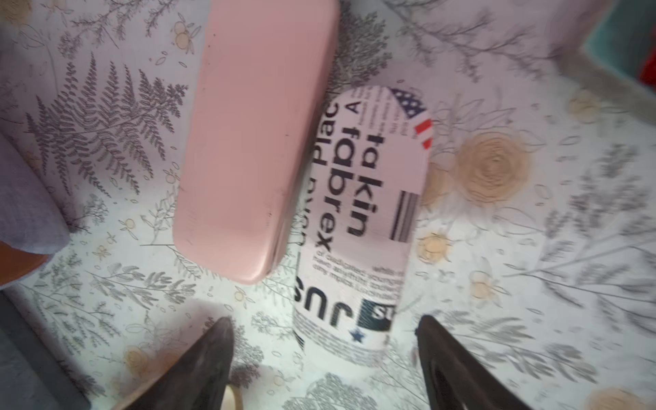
[request] aligned with the pink case at column 270, row 41 within 5 cm? (yes/no)
[reply] no
[request] Moving forward 3 cm along where it's aimed, does the hand stay short of the pink case at column 270, row 41? (yes/no)
[reply] yes
